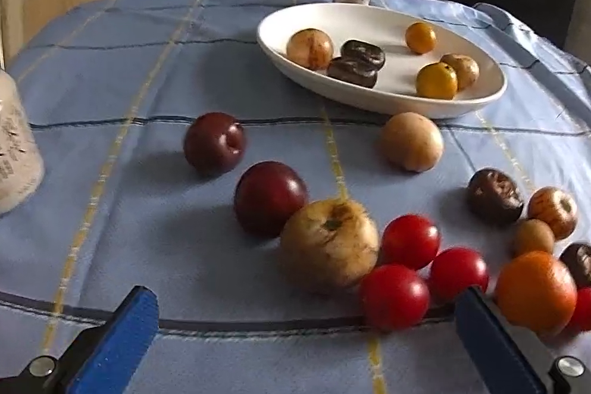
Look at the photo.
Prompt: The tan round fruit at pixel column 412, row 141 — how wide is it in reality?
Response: Around 4.5 cm.

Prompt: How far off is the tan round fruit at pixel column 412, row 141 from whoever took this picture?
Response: Around 23.4 cm.

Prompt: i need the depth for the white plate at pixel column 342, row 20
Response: Around 42.6 cm.

